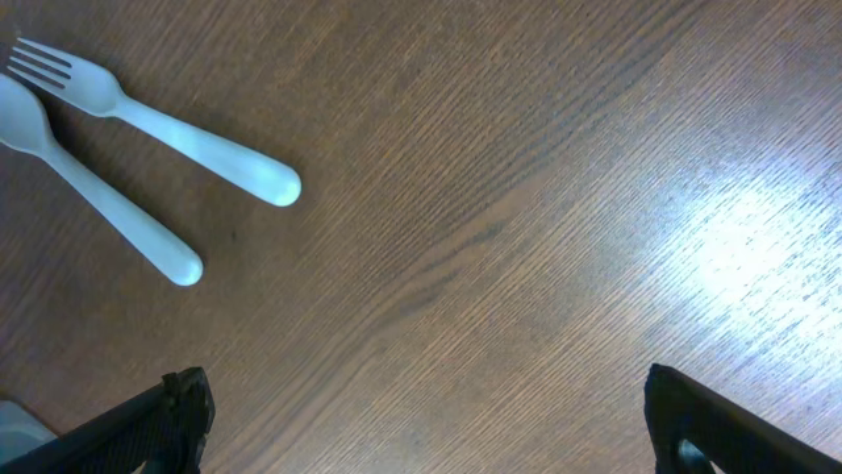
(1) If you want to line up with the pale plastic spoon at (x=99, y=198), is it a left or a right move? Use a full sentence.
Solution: Relative to the end effector, the pale plastic spoon at (x=99, y=198) falls on the left.
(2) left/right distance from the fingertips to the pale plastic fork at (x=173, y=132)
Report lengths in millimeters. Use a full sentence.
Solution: Laterally, the pale plastic fork at (x=173, y=132) lies away from the gripper tips by 130 millimeters to the left.
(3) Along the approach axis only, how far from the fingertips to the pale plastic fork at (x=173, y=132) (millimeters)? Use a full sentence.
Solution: Looking down the gripper's axis, the fingertips are behind the pale plastic fork at (x=173, y=132) by 153 millimeters.
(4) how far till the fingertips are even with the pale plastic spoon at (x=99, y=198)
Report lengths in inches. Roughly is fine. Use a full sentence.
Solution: Looking down the gripper's axis, the fingertips are behind the pale plastic spoon at (x=99, y=198) by 6 inches.
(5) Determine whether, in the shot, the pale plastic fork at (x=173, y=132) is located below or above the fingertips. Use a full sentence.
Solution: In the shot, the pale plastic fork at (x=173, y=132) is above the fingertips.
